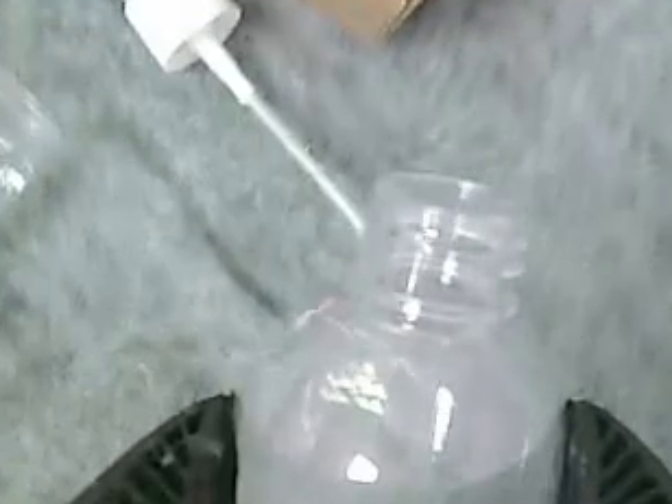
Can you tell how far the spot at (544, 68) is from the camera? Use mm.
Looking through the camera, the spot at (544, 68) is about 257 mm away.

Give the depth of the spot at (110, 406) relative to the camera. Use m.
The depth of the spot at (110, 406) is 0.248 m.

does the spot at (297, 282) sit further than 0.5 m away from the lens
Nope.

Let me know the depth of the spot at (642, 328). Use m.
The spot at (642, 328) lies at roughly 0.259 m from the camera.

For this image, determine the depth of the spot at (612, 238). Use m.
The spot at (612, 238) sits 0.259 m from the camera.

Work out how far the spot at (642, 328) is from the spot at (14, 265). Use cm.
Going straight from the spot at (642, 328) to the spot at (14, 265) covers 16.2 cm.

